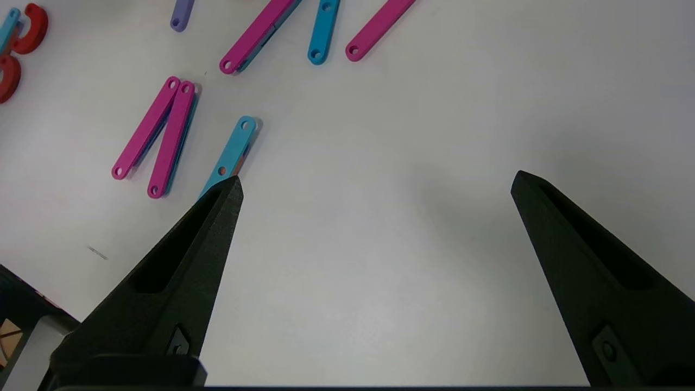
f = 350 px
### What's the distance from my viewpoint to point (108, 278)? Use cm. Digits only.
37.6

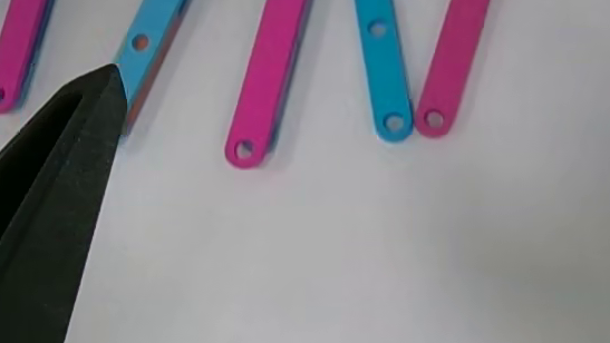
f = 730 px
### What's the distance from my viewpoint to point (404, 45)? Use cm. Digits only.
34.9

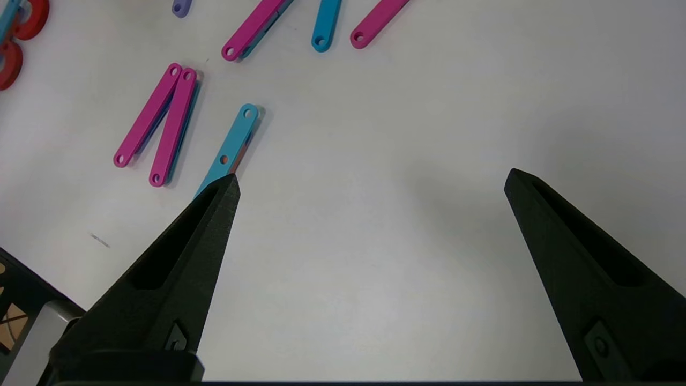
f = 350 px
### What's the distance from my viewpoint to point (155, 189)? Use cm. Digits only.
37.0

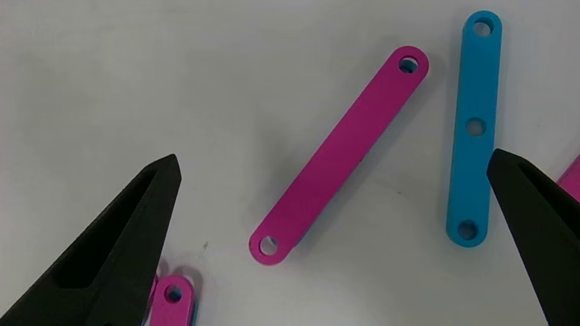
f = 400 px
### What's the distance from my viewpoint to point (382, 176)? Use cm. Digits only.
20.5

